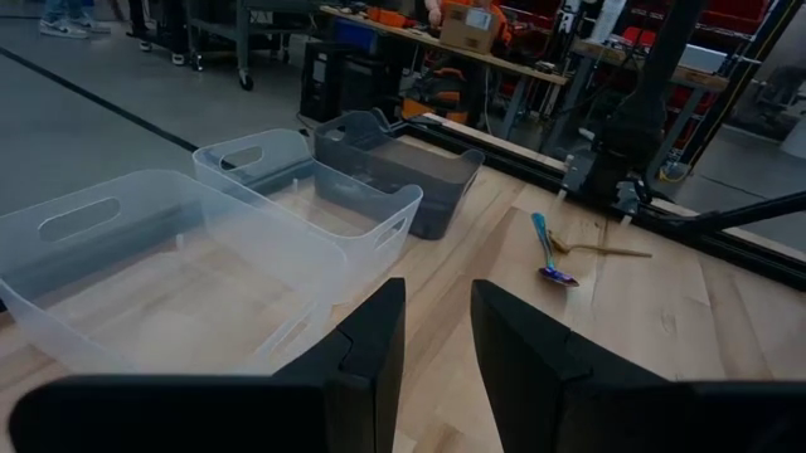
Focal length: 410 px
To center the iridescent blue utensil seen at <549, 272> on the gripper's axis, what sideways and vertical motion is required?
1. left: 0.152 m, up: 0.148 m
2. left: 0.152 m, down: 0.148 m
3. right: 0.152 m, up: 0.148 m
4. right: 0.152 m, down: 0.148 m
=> 4
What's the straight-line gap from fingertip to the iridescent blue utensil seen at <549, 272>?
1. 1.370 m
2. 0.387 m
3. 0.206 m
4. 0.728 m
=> 2
